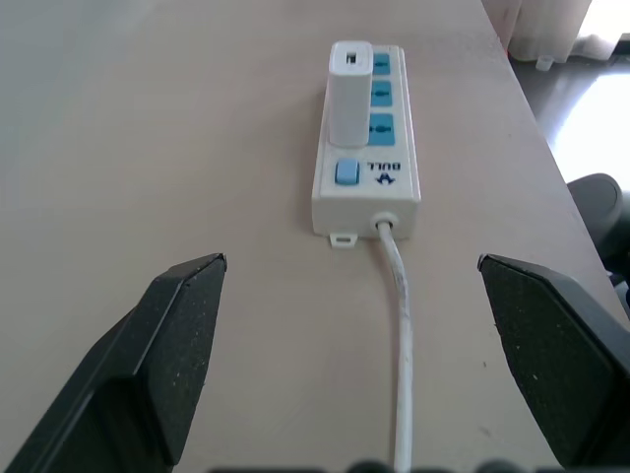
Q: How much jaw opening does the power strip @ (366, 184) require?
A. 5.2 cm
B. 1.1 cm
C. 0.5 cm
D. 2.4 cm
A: A
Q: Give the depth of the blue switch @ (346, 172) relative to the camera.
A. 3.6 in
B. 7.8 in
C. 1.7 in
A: B
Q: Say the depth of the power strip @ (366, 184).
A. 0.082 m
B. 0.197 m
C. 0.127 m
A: B
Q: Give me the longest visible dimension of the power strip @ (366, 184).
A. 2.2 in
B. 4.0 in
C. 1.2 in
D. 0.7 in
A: B
